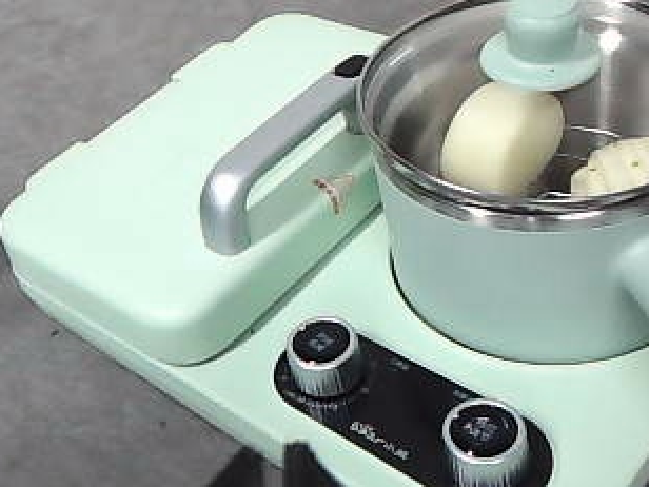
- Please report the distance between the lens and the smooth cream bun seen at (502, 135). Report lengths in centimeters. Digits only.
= 44
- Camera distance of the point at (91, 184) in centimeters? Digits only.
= 52
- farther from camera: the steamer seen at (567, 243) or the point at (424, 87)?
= point at (424, 87)
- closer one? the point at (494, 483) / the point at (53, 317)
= point at (494, 483)
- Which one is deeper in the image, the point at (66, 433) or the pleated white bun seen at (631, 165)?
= point at (66, 433)
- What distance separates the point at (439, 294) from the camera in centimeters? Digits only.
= 43
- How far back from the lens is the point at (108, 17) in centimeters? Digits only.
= 85
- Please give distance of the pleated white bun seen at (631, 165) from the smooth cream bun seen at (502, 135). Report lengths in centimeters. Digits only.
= 6
